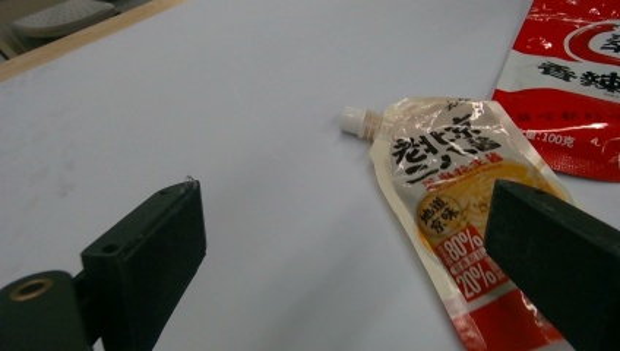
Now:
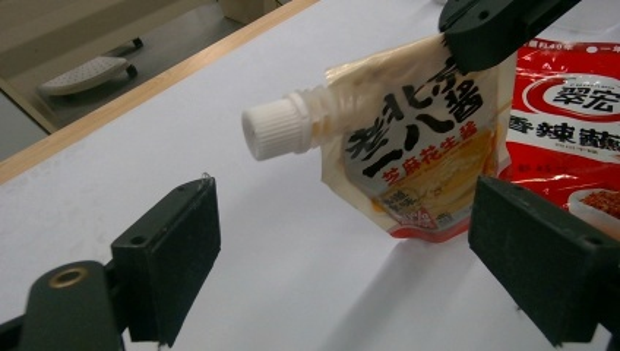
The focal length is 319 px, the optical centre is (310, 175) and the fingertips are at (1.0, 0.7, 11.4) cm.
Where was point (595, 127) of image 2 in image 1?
out of view
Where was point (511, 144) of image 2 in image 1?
[552, 91]
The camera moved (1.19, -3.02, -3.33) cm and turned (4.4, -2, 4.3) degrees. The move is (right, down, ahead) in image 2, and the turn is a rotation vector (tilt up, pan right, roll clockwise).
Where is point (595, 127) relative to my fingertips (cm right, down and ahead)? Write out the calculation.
Match in image 1: out of view, so can't triangulate
Depth by eye ≈ 25.3 cm
Right of the camera ≈ 22.9 cm
Down from the camera ≈ -3.8 cm
Offset = (right, down, depth) - fingertips = (22.9, -3.8, 25.3) - (1.0, 0.7, 11.4) = (21.9, -4.5, 13.9) cm
Is that point where the fingertips would close? no
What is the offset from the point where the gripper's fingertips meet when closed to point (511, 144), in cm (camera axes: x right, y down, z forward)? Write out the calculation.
Match in image 1: (552, 91)
Lens distortion: small
With the camera's turn undone = (552, 91) rotated by (-4.4, 2, -4.3) degrees = (559, 96)
Parallax in x = 559 - 511 = 48 px
Pixels from centre = 559 - 310 = 249 px
Depth = (focal length * move right - pixels from centre * move ahead) / parallax = (319 * 1.19 - 249 * (-3.33)) / 48 = (379.61 - (-829.17)) / 48 = 1208.78 / 48 = 25.2 cm
Right of the camera = (x - centre x) * depth / focal length = (511 - 310) * 25.2 / 319 = 15.9 cm
Down from the camera = (y - centre y) * depth / focal length = (144 - 175) * 25.2 / 319 = -2.4 cm
Offset = (right, down, depth) - fingertips = (15.9, -2.4, 25.2) - (1.0, 0.7, 11.4) = (14.9, -3.1, 13.8) cm
Is that point where the fingertips would close? no
